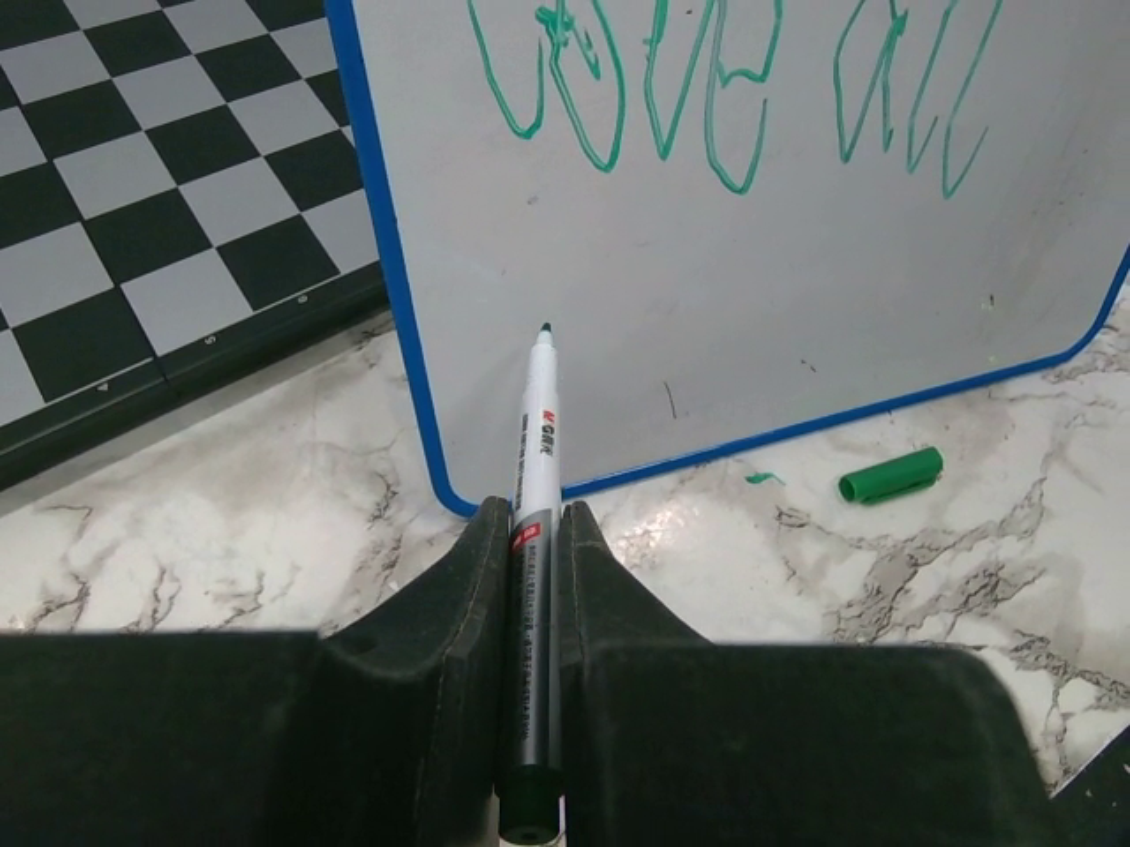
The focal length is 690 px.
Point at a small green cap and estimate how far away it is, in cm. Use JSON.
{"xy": [915, 472], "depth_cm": 26.9}
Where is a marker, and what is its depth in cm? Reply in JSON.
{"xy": [527, 784], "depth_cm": 9.1}
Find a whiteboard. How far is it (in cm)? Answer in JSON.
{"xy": [786, 219], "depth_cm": 22.8}
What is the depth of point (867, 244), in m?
0.244
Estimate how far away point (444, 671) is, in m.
0.067
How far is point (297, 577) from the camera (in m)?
0.235
